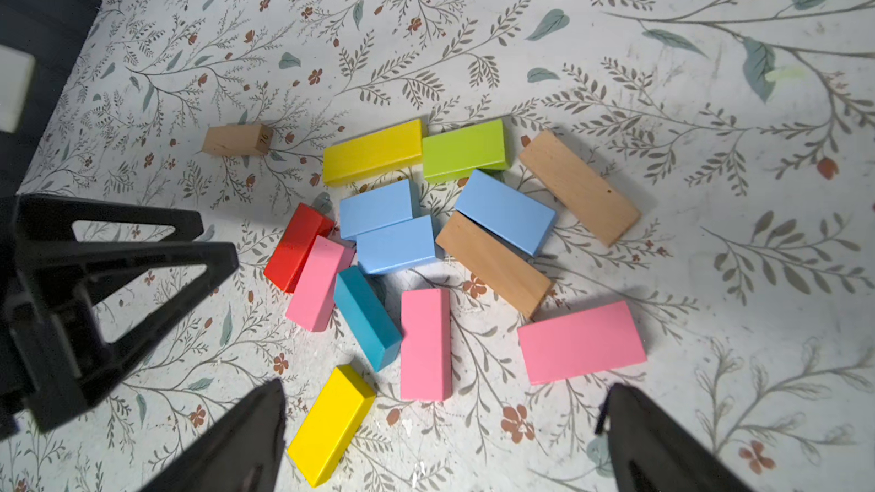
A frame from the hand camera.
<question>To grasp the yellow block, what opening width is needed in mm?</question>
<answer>About 33 mm.</answer>
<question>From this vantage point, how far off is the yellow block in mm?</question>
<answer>It's 237 mm away.</answer>
